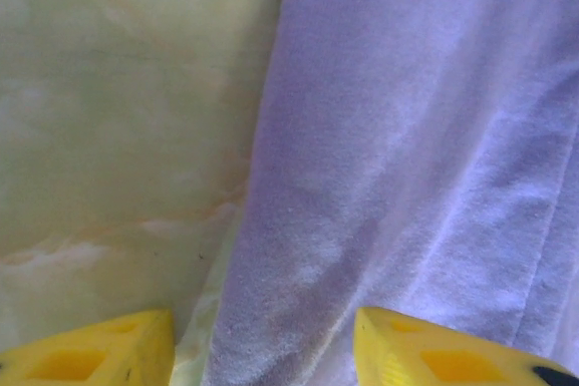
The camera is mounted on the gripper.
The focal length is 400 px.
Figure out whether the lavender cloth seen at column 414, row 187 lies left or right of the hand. right
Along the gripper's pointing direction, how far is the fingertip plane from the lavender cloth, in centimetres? roughly 2.0 centimeters
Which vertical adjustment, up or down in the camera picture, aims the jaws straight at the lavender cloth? up
